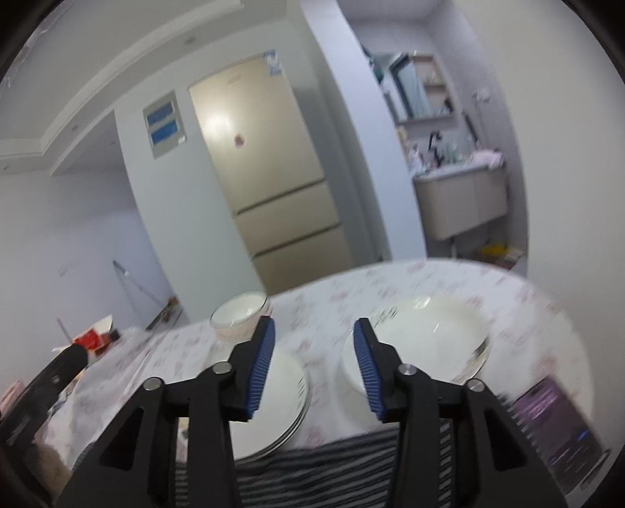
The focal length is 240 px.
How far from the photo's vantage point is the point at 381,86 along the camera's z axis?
116.7 cm

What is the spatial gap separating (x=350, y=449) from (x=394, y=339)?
0.594 feet

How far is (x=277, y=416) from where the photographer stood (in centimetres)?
23.4

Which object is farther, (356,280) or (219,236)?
(219,236)

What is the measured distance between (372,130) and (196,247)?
1.501 metres

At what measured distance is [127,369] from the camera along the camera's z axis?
42.1 centimetres

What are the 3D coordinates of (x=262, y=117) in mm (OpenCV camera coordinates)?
(-251, -732, 1048)

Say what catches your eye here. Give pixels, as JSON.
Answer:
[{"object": "small bowl", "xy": [240, 314]}]

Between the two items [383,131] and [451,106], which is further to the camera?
[451,106]

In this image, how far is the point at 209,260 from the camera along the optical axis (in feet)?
5.827

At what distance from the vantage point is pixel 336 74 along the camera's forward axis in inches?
41.18

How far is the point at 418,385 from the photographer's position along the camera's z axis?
0.065m

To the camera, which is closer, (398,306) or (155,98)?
(398,306)

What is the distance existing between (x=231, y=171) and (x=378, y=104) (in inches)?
35.22

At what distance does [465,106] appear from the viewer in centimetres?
142.5

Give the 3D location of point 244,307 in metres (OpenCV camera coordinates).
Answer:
(-0.135, 0.094, 0.466)

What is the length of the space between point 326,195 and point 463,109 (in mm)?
1604

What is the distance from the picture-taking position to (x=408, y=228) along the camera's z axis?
1.334m
